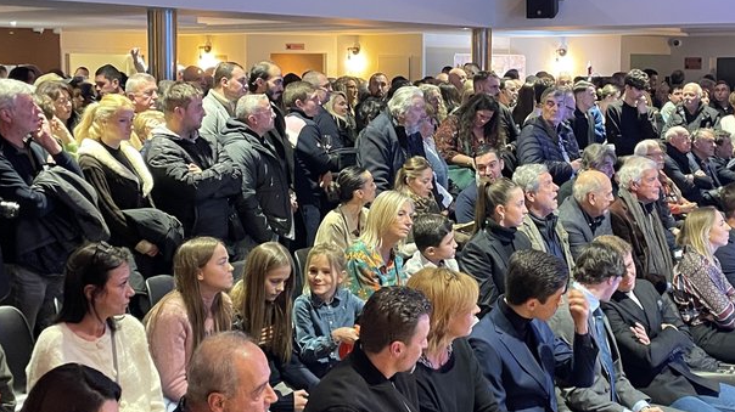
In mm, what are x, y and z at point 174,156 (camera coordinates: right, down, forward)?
(-928, -243, 5019)

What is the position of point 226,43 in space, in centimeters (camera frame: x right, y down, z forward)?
(-242, -282, 1781)

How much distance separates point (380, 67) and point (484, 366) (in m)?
13.5

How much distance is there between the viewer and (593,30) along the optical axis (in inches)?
523

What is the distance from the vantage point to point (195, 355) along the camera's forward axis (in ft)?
9.00

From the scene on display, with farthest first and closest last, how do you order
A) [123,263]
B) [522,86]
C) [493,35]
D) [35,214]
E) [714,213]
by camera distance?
[493,35] → [522,86] → [714,213] → [35,214] → [123,263]

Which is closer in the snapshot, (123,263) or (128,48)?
(123,263)

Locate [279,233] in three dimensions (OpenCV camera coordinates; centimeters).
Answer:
(-49, 15, 581)

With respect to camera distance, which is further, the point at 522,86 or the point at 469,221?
the point at 522,86

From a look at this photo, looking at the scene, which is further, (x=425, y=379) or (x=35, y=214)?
(x=35, y=214)

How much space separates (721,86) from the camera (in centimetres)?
1061

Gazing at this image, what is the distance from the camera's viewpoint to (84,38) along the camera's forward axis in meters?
17.6

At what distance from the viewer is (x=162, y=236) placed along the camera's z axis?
15.5ft

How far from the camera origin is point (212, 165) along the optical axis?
5.16 m

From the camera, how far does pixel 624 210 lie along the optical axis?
5822mm

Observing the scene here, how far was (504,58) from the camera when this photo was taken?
18.0 metres

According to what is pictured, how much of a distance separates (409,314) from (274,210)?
2.68m

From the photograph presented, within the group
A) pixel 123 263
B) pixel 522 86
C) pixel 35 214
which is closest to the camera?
pixel 123 263

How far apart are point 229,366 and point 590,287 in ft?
6.93

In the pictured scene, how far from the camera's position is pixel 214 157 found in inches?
210

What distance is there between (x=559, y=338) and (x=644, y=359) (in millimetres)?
620

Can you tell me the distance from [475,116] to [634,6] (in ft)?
18.3

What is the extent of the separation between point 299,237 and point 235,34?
37.6 feet
